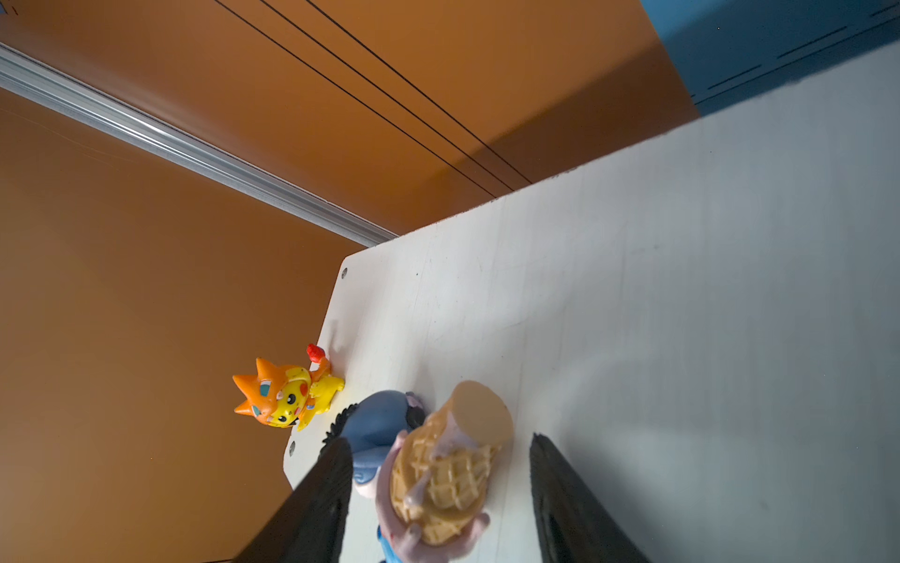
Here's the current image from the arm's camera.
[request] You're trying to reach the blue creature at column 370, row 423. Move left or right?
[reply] left
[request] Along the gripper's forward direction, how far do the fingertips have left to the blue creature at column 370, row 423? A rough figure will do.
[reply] 4 centimetres
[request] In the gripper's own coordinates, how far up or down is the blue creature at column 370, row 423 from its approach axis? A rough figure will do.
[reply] down 3 centimetres
